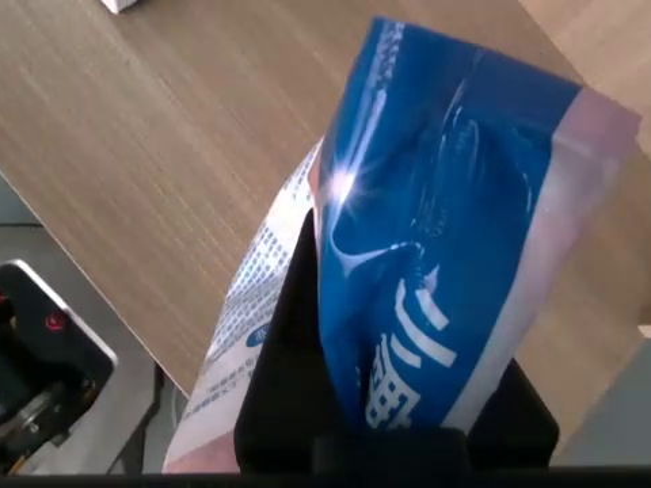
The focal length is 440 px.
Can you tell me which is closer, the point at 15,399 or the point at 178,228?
the point at 178,228

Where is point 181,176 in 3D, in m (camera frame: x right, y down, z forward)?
(-0.115, -0.054, 0.351)

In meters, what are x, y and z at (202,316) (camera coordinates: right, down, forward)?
(-0.094, 0.055, 0.338)

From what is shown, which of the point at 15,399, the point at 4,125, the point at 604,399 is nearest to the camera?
the point at 4,125

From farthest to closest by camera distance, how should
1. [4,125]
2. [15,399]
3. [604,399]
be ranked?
[15,399]
[604,399]
[4,125]

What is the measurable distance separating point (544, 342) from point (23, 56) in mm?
495

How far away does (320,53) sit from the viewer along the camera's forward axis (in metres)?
0.397

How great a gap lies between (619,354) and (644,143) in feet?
0.696

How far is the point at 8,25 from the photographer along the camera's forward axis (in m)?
0.342

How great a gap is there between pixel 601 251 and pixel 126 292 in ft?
1.397

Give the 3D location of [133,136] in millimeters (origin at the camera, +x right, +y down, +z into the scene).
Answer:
(-152, -86, 349)

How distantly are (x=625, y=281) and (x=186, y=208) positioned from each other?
0.411 metres

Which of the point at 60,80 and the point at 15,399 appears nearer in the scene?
the point at 60,80

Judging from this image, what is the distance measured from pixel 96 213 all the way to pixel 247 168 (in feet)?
0.394

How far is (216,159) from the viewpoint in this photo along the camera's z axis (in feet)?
1.181

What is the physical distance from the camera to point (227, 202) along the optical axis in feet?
1.168

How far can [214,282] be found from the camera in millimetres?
344

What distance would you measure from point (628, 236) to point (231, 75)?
0.405 meters

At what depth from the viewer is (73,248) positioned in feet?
1.069

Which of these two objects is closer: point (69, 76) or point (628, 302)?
point (69, 76)

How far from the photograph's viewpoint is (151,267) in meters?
0.336

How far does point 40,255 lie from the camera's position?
2.597ft

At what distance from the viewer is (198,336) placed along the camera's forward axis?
33.5 centimetres
